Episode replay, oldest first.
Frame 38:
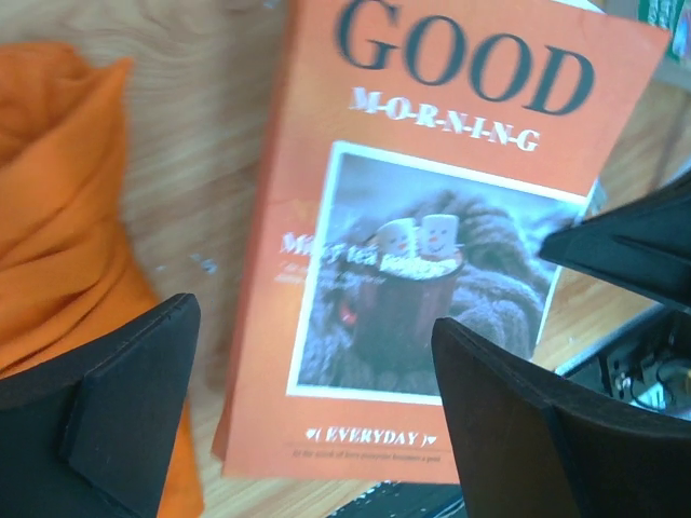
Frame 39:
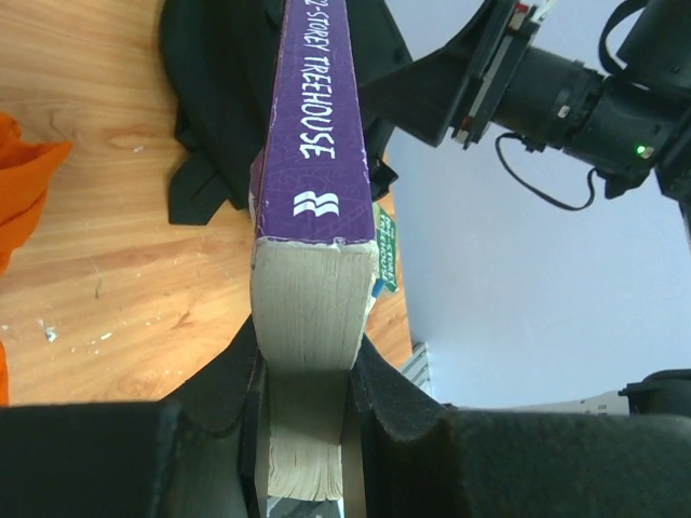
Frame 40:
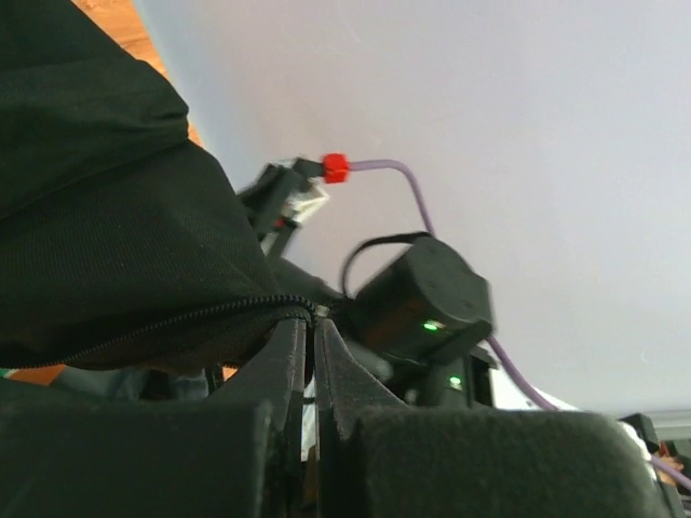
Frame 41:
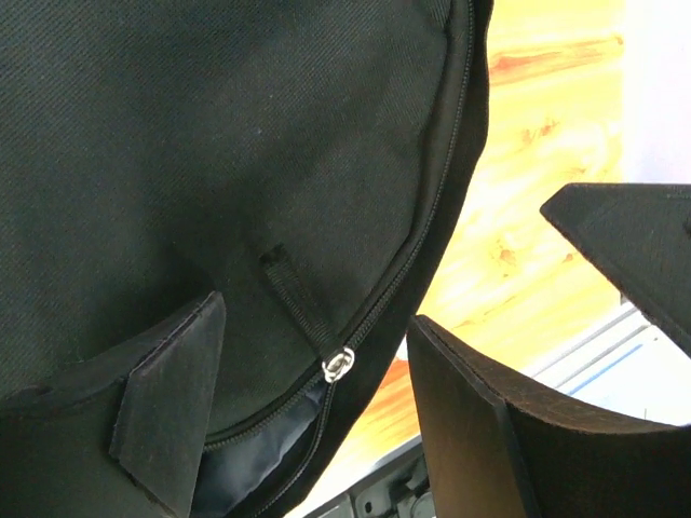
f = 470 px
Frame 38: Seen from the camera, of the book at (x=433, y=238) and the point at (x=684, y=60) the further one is the point at (x=684, y=60).
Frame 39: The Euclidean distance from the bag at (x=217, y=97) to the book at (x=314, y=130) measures 32.8 centimetres.
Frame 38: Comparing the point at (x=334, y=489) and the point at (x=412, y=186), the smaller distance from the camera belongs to the point at (x=412, y=186).
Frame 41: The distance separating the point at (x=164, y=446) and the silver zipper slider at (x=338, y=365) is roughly 8.6 centimetres.
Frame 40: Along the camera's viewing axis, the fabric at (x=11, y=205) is 18.2 centimetres out.
